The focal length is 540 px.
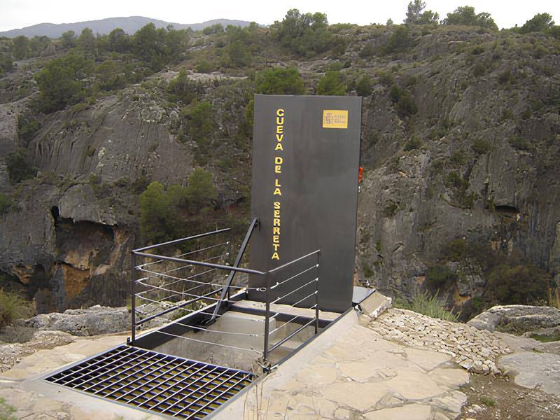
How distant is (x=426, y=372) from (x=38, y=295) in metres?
31.2

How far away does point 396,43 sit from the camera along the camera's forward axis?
45.0m

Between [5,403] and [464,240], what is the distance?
82.1 feet

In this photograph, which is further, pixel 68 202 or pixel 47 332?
pixel 68 202

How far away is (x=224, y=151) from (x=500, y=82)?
17.0m

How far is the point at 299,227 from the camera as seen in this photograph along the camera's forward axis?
21.2 feet

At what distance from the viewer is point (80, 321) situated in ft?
21.1

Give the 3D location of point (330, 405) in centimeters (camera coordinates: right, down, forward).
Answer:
(37, 146, 400)

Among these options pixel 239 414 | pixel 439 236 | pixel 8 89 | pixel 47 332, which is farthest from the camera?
pixel 8 89

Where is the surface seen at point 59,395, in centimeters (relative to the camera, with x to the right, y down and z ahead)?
(-166, 139, 402)

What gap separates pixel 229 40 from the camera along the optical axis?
5225 centimetres

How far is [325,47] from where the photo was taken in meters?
48.8

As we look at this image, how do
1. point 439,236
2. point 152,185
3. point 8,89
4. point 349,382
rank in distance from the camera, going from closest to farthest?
point 349,382
point 439,236
point 152,185
point 8,89

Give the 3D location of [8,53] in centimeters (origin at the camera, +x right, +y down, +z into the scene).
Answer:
(-2681, -1547, 5297)

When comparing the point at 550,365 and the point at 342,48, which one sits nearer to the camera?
the point at 550,365

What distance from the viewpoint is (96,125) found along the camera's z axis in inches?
1420

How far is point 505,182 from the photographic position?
26.7 metres

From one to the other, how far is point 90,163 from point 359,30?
1121 inches

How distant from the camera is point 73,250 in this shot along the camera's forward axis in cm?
3278

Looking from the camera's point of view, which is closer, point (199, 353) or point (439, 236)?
point (199, 353)

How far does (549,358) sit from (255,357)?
3.08m

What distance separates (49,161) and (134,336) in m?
35.2

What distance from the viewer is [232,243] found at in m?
30.1
